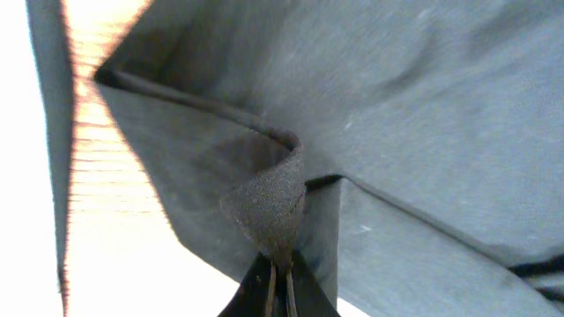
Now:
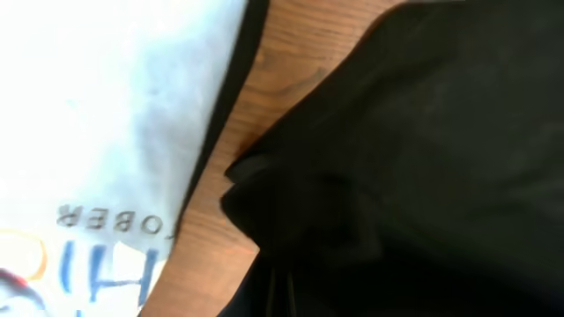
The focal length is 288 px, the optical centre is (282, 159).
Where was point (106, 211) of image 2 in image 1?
out of view
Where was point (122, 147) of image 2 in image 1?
out of view
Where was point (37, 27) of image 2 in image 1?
out of view
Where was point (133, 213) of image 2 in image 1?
out of view
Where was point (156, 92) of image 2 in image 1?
out of view
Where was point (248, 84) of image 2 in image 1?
[80, 120]
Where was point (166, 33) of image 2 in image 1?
out of view
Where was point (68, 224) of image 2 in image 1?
out of view
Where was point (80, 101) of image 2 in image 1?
out of view
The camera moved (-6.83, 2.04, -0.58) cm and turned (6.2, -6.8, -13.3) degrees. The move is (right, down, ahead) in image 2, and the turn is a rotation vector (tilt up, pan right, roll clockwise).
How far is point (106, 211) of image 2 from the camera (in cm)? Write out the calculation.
Match in image 1: out of view, so can't triangulate
Depth by eye ~ 19.5 cm
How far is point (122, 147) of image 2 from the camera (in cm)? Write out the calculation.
Match in image 1: out of view, so can't triangulate
Depth by eye ~ 18.6 cm
